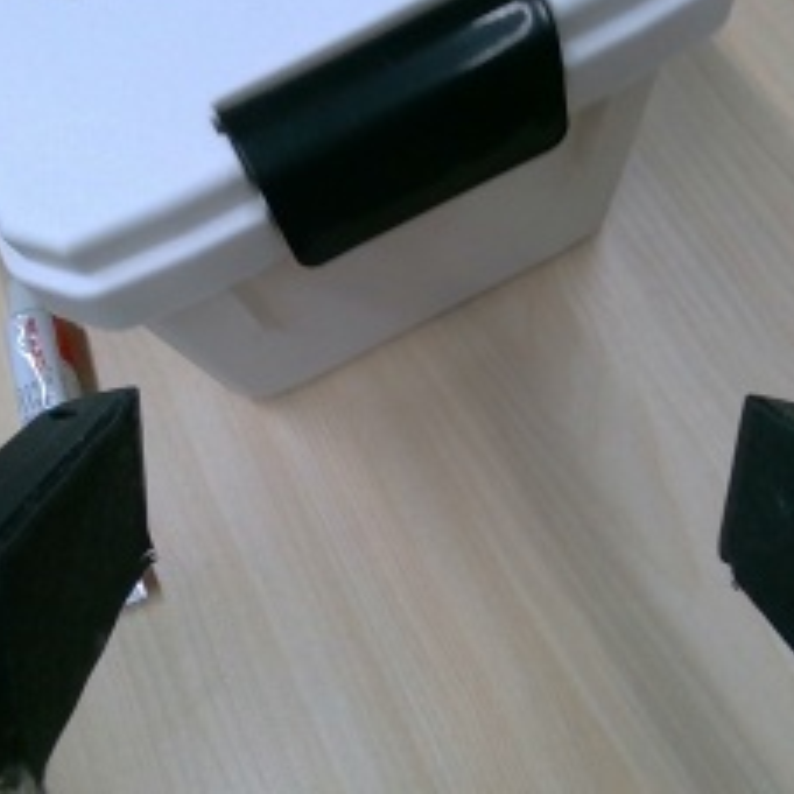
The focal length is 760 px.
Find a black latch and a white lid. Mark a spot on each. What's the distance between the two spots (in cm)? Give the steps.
Black latch: pixel (369, 138), depth ≈ 15.1 cm
White lid: pixel (96, 50), depth ≈ 16.3 cm
Offset across the image ≈ 6.3 cm
Depth offset = 16.3 - 15.1 = 1.2 cm
Straight-line distance = √(offset across the image² + depth offset²) = √(6.3² + 1.2²) = 6.4 cm
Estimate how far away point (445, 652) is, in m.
0.253
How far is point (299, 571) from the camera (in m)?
0.268
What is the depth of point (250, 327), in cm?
21.4
